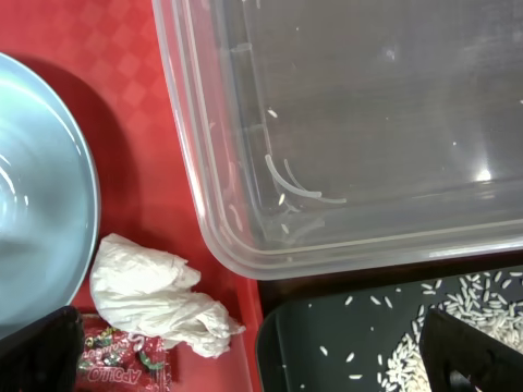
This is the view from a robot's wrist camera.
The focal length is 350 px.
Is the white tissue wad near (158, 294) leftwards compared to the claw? yes
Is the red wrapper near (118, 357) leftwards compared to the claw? yes
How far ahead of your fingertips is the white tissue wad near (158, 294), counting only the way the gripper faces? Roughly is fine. approximately 7 centimeters
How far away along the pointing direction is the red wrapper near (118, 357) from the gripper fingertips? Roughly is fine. approximately 8 centimeters
